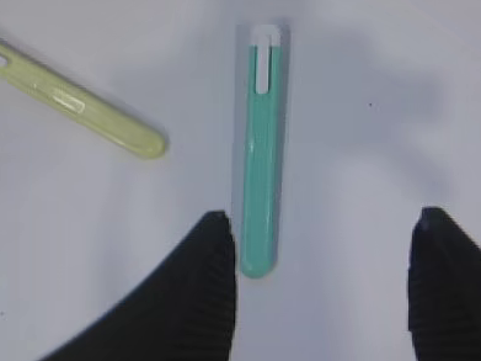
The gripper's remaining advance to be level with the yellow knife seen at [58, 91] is nineteen centimetres.
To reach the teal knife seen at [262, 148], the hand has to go left.
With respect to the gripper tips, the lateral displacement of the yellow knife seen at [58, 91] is thirteen centimetres left.
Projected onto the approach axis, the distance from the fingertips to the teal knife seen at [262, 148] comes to sixteen centimetres.
